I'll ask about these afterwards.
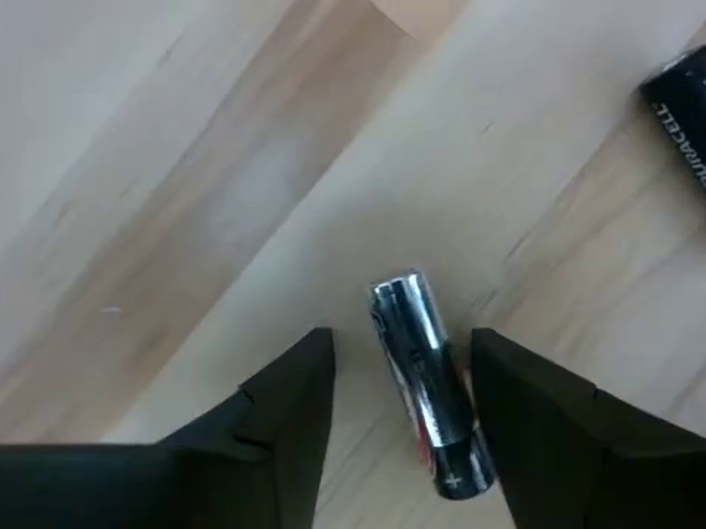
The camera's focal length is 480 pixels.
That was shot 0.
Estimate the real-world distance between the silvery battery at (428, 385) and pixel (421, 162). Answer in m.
The real-world distance between the silvery battery at (428, 385) and pixel (421, 162) is approximately 0.041 meters.
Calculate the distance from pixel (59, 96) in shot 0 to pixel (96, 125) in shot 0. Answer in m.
Measured point to point, pixel (59, 96) in shot 0 and pixel (96, 125) in shot 0 are 0.008 meters apart.
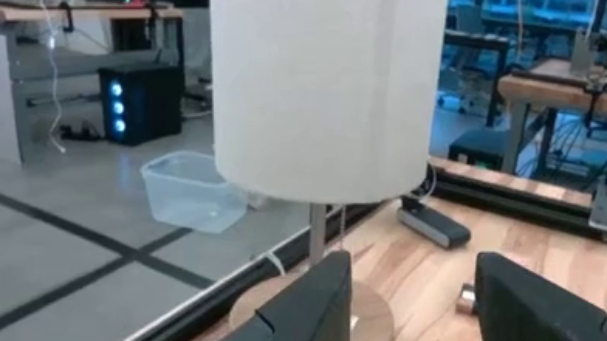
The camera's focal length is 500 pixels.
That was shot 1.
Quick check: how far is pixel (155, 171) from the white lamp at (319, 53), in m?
The actual distance between pixel (155, 171) and the white lamp at (319, 53) is close to 2.408 meters.
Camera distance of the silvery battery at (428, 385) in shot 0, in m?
The distance between the lens and the silvery battery at (428, 385) in shot 0 is 0.089 meters.
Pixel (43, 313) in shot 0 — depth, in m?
In camera coordinates, pixel (43, 313) in shot 0 has a depth of 0.088 meters.
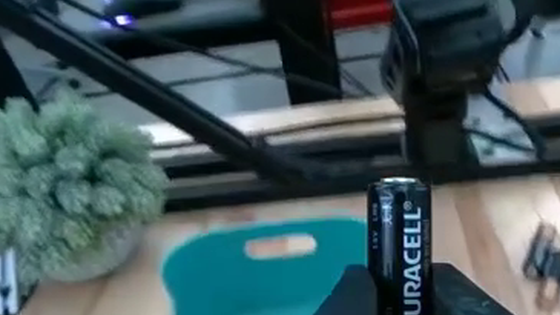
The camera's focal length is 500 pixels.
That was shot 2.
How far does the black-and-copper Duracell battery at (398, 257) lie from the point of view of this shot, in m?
The range from the camera to the black-and-copper Duracell battery at (398, 257) is 0.092 meters.
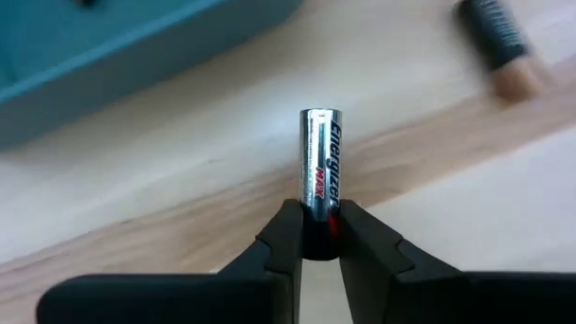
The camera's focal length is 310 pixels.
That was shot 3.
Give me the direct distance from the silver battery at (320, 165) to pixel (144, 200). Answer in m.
The distance from the silver battery at (320, 165) to pixel (144, 200) is 0.078 meters.
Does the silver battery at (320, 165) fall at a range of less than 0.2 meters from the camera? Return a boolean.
true
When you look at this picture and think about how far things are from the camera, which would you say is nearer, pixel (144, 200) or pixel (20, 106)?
Checking pixel (144, 200) against pixel (20, 106), the one with less depth is pixel (20, 106).
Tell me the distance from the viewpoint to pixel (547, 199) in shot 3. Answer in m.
The z-distance from the camera to pixel (547, 199) in shot 3 is 0.124 meters.
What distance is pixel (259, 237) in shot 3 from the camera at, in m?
By my estimate, pixel (259, 237) in shot 3 is 0.077 meters from the camera.
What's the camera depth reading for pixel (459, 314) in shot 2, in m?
The camera is separated from pixel (459, 314) in shot 2 by 0.074 meters.
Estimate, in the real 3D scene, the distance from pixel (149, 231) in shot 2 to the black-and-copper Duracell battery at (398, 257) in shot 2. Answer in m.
In the real scene, pixel (149, 231) in shot 2 and the black-and-copper Duracell battery at (398, 257) in shot 2 are separated by 0.408 meters, point to point.
